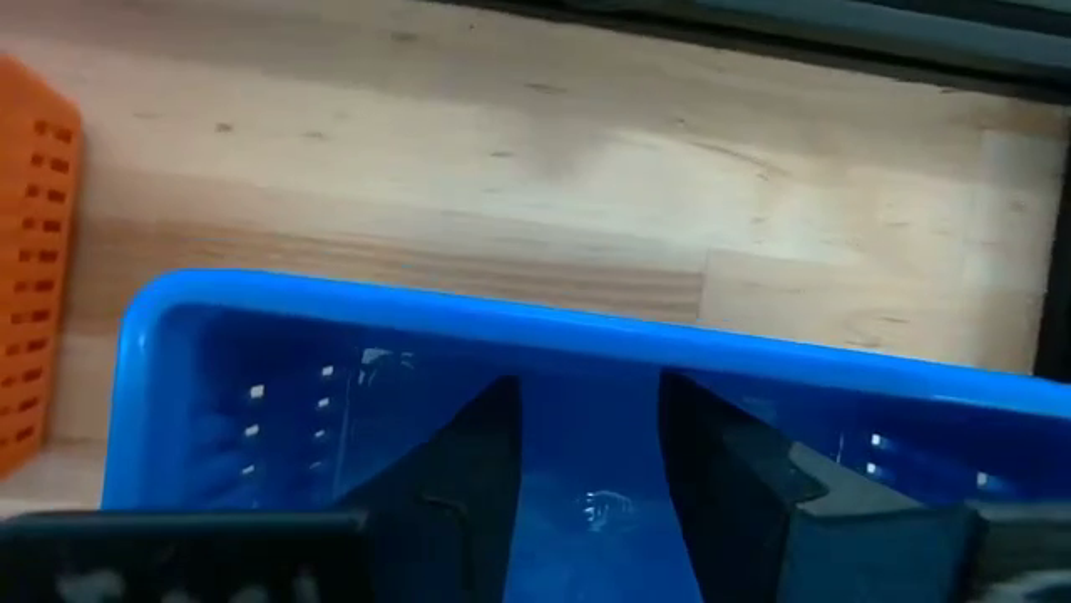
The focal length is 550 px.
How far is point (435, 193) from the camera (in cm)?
14.5
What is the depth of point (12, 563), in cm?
3.5
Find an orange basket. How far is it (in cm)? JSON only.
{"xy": [39, 116], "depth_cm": 11.9}
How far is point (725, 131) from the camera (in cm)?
15.0
